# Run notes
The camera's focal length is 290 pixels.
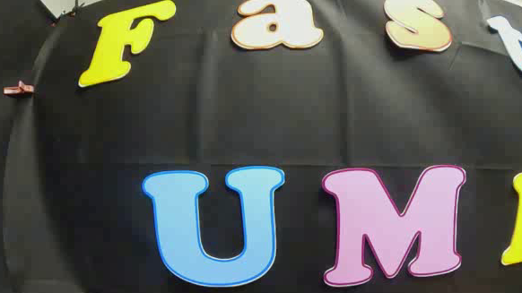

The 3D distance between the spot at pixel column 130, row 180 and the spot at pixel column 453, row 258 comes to 84.3 cm.
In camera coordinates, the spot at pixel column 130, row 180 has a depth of 66.4 cm.
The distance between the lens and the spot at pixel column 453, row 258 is 54.1 cm.
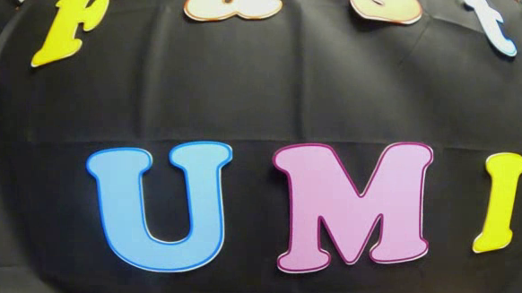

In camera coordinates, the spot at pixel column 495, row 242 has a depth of 54.2 cm.
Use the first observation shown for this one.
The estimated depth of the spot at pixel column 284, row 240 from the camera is 61.3 cm.
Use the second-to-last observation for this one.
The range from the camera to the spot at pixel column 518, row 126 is 56.5 cm.
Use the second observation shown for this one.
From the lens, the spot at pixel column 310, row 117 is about 60.0 cm away.
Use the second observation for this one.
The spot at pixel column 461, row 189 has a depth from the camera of 56.4 cm.
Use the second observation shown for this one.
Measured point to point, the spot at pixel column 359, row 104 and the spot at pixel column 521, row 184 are 55.3 cm apart.
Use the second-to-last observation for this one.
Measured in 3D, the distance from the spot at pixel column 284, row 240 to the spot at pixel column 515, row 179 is 65.9 cm.
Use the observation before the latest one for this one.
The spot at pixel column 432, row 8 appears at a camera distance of 67.8 cm.
